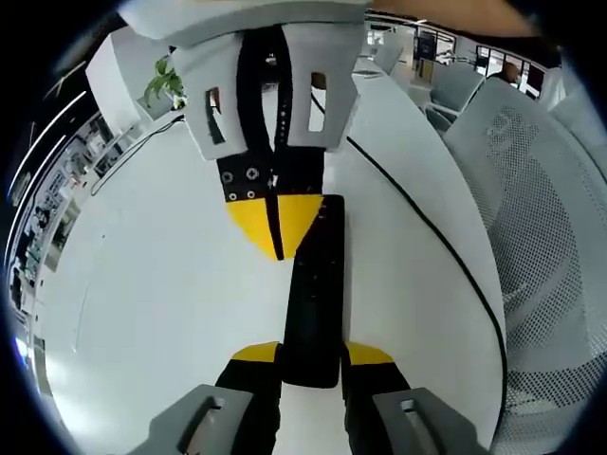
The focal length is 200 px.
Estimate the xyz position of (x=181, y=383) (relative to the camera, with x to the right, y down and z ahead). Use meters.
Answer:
(-0.119, 0.130, 0.116)

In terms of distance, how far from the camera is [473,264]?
14.3 centimetres

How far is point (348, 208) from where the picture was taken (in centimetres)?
19.2

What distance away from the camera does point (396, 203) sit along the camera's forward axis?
0.189 metres

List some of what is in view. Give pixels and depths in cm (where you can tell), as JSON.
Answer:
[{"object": "thin black cable", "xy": [428, 222]}, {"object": "white round table", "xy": [171, 285], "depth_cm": 16.6}, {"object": "black remote control", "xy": [314, 294], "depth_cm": 14.1}, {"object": "white mesh chair", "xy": [541, 190]}]

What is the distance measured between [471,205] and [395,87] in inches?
20.33

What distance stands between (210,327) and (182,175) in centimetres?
25.5

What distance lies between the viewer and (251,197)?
95 millimetres

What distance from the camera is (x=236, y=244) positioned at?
183mm

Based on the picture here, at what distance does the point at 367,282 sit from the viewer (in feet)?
0.495

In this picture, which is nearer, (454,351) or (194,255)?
(454,351)

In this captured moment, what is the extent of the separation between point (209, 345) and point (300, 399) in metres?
0.086

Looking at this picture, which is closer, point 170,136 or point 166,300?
point 166,300

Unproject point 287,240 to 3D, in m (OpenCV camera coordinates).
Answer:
(-0.015, 0.000, 0.116)

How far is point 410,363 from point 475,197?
0.209 meters

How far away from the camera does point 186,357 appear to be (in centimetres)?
12.9

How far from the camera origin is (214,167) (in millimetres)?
262
